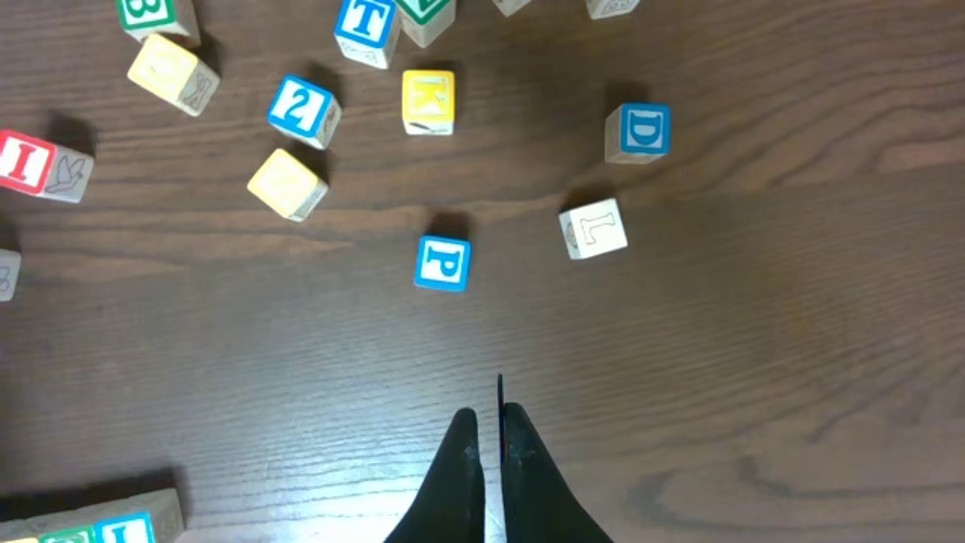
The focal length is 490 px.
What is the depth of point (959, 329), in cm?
35.0
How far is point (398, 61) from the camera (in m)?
0.318
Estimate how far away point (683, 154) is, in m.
0.333
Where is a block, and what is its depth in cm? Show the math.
Location: (169, 70)
Edge pixels: (162, 97), (188, 52)
Apparent span = √((188 - 162)² + (97 - 52)²) = 52 px
Physical span ≈ 3.0 cm
Depth = focal length × physical span / apparent span = 490 × 3.0 / 52 = 28.3 cm
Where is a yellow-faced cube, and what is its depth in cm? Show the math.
Location: (287, 186)
Edge pixels: (271, 208), (304, 166)
Apparent span = √((304 - 271)² + (208 - 166)²) = 53 px
Physical span ≈ 3.1 cm
Depth = focal length × physical span / apparent span = 490 × 3.1 / 53 = 28.7 cm
